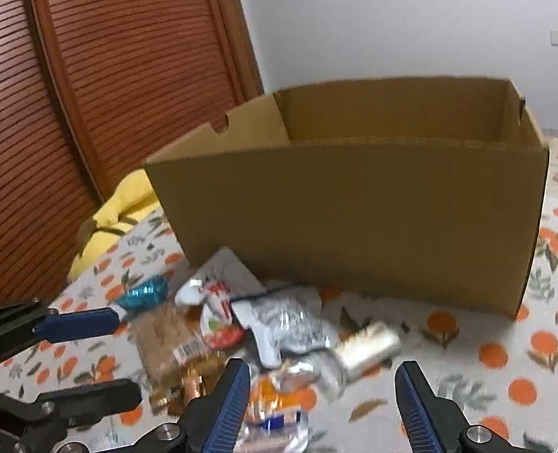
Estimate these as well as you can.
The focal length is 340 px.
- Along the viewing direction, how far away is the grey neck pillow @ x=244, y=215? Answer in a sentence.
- I'd need a view that shows the grey neck pillow, and this one doesn't.
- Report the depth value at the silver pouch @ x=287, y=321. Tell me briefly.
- 0.223 m.
